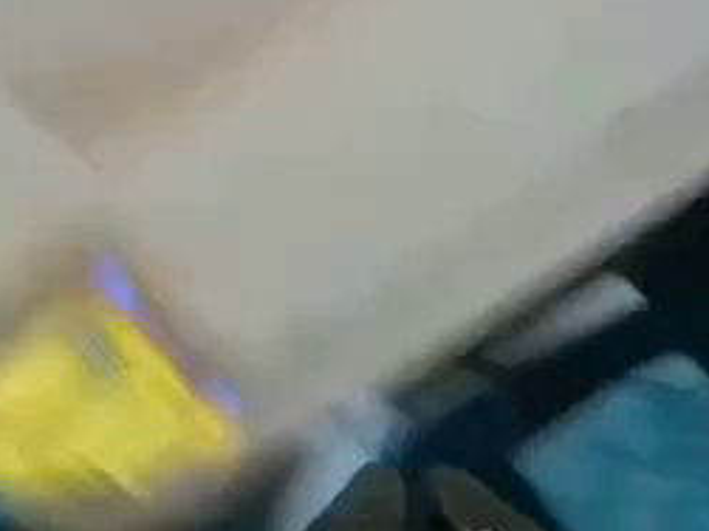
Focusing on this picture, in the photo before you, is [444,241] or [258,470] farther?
[258,470]

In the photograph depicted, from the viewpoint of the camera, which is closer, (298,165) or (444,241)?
(298,165)

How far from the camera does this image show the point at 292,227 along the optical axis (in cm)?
22.1

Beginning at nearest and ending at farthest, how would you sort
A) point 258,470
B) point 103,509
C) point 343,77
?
point 343,77 < point 103,509 < point 258,470

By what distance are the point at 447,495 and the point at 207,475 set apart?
0.678 ft

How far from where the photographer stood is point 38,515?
26.2cm

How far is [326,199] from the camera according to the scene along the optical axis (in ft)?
0.721

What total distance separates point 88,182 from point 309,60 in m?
0.051

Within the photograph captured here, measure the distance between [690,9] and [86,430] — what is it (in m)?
0.176

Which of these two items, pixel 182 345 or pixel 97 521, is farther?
pixel 97 521

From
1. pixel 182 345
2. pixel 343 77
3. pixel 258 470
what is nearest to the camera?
pixel 343 77

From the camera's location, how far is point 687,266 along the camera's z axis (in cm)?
31.7

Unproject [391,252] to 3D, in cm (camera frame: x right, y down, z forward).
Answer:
(1.0, -0.3, 24.4)

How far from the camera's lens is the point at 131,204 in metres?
0.195

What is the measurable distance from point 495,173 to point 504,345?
0.079 meters

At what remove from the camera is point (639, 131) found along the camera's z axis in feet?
0.829

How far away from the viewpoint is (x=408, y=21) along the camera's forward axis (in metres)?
0.193

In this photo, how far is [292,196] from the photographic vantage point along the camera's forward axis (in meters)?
0.214

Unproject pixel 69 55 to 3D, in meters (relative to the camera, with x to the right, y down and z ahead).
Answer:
(-0.051, -0.037, 0.166)

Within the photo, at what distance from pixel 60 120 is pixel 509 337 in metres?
0.172

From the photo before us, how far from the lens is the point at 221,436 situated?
24.8cm

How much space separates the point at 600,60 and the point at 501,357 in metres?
0.115

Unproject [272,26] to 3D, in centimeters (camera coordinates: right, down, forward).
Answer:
(-1.6, -4.5, 18.0)
